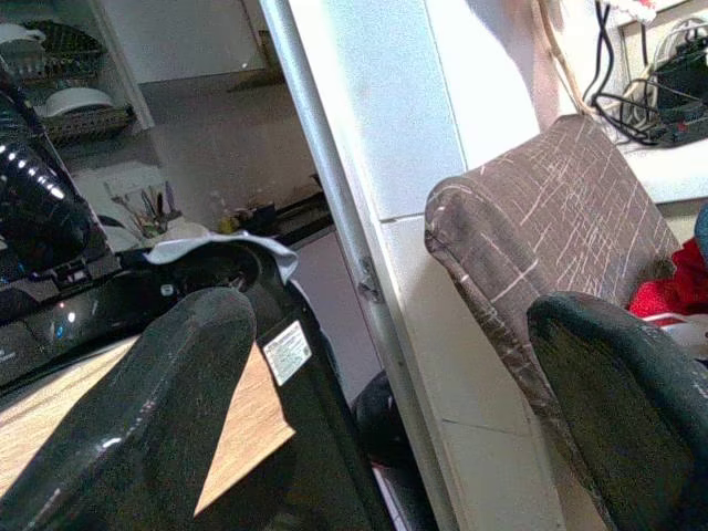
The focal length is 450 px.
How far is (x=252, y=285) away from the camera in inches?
17.69

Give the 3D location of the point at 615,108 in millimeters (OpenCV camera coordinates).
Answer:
(402, -249, 711)

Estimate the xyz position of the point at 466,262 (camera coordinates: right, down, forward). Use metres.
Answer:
(0.070, -0.002, 0.303)

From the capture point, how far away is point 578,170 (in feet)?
1.417

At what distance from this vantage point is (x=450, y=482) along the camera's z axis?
589 millimetres

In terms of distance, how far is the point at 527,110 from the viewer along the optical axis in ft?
1.641

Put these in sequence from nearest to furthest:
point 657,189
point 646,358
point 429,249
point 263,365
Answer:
point 646,358 → point 429,249 → point 263,365 → point 657,189

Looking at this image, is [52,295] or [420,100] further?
[52,295]

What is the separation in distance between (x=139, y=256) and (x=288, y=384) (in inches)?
11.72

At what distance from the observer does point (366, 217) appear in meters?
0.491

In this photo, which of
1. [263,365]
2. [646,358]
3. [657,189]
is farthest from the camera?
[657,189]

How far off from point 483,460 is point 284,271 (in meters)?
0.326

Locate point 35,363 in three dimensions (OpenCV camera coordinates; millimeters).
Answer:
(-422, 126, 578)

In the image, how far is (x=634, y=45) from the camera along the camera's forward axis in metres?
0.773

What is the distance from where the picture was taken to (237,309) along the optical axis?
0.090 meters

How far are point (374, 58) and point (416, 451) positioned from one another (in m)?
0.483

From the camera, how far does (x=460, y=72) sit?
40.2cm

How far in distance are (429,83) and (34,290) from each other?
551 mm

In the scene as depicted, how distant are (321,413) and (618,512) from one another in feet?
1.442

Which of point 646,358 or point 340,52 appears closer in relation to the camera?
point 646,358

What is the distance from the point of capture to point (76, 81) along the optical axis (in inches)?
43.54

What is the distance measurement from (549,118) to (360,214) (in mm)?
264

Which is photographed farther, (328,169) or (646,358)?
(328,169)
